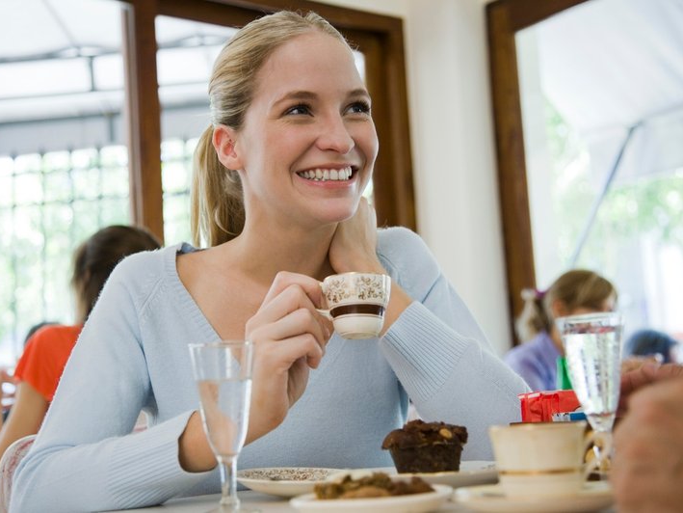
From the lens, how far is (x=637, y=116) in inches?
181

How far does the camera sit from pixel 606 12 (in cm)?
430

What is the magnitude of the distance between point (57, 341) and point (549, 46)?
9.33ft

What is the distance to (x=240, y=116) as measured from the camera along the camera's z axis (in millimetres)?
1672

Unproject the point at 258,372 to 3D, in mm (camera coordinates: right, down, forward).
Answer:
(-100, 140, 1133)

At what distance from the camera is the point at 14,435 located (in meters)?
2.60

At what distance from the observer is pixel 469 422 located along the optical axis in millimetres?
1462

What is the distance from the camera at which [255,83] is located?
1628 mm

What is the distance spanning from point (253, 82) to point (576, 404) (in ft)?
2.57

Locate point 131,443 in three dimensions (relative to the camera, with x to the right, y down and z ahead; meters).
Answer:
(-0.27, 0.24, 1.21)

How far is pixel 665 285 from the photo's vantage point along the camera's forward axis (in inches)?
182

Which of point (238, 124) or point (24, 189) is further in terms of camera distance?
point (24, 189)

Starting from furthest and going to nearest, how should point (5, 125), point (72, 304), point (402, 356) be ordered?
1. point (5, 125)
2. point (72, 304)
3. point (402, 356)

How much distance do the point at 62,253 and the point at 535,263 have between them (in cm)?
210

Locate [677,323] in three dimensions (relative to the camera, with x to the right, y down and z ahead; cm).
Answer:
(164, 33, 457)

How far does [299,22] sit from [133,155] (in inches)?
86.7

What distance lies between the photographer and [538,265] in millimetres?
4438

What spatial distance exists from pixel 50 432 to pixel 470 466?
599 millimetres

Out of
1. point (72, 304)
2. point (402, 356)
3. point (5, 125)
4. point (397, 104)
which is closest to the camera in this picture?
point (402, 356)

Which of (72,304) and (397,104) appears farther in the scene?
(397,104)

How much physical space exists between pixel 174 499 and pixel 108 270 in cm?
161

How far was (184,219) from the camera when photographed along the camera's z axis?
3815 millimetres

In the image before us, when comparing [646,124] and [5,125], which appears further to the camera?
[646,124]
